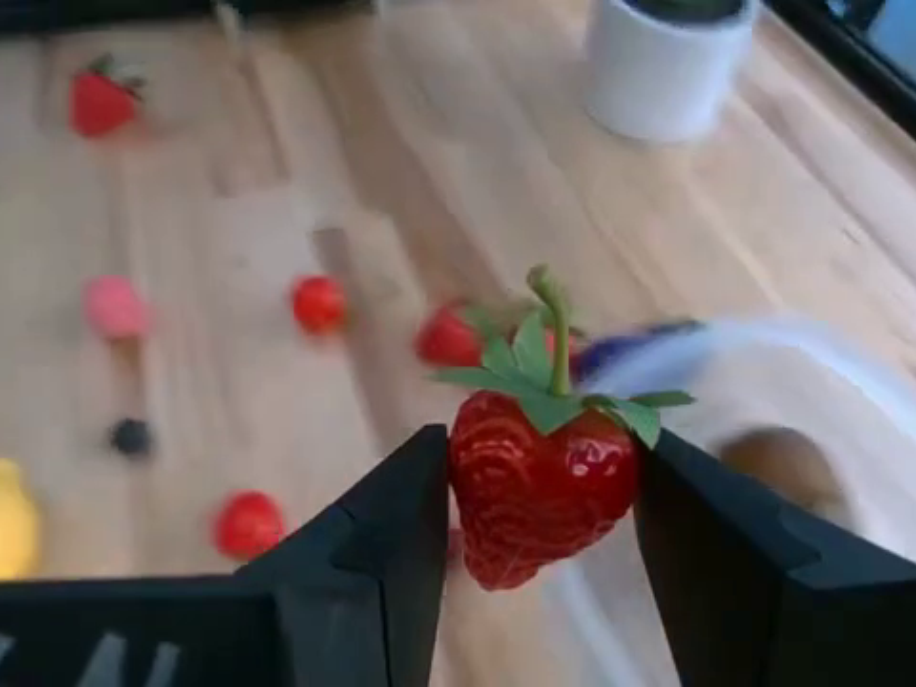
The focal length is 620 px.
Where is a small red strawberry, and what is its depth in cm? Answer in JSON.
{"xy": [102, 94], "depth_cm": 34.7}
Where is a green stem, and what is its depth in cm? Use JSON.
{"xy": [560, 384], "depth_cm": 10.6}
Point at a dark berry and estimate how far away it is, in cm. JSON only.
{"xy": [130, 432], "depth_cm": 25.2}
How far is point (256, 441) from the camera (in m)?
0.264
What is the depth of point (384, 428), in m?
0.274
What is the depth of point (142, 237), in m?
0.321
